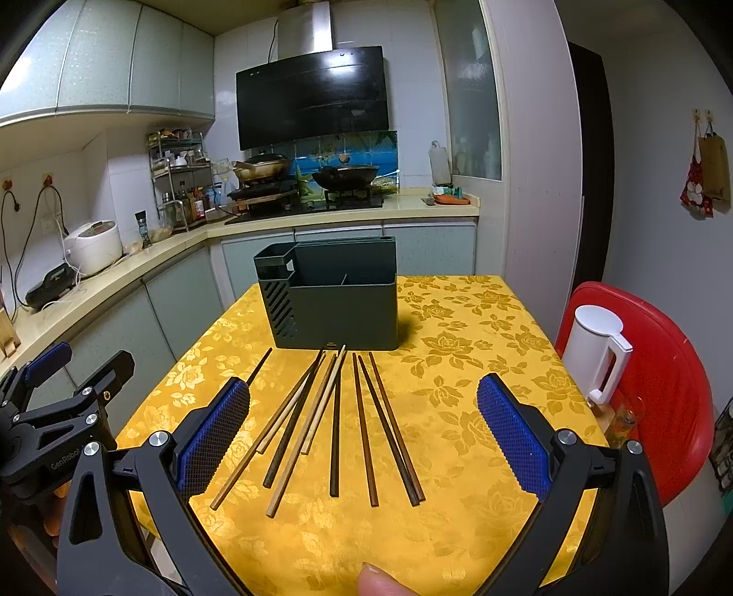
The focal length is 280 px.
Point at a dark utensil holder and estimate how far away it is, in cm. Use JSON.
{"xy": [326, 292], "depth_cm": 40.6}
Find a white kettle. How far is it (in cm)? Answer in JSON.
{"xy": [596, 338], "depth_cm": 44.6}
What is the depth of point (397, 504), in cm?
21.5
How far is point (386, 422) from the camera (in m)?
0.310
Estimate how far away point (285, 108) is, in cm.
123.2
